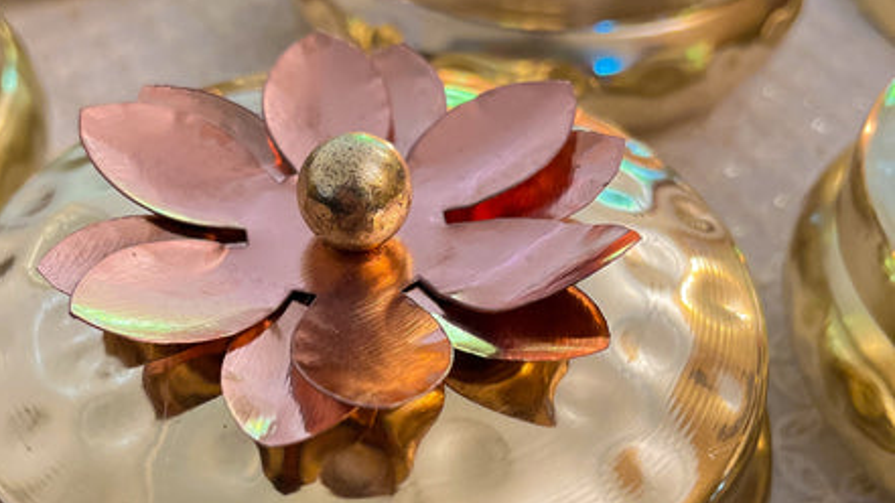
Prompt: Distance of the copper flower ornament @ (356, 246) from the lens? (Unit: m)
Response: Its depth is about 0.250 m.

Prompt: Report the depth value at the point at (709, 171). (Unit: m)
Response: About 0.360 m.

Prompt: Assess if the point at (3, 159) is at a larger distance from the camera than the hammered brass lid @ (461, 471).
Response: yep

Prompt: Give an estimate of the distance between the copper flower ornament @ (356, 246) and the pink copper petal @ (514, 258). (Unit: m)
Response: About 0.021 m apart.

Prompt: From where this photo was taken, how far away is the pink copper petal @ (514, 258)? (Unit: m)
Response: Approximately 0.254 m.

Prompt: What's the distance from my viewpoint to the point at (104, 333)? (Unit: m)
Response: I'd say 0.255 m.

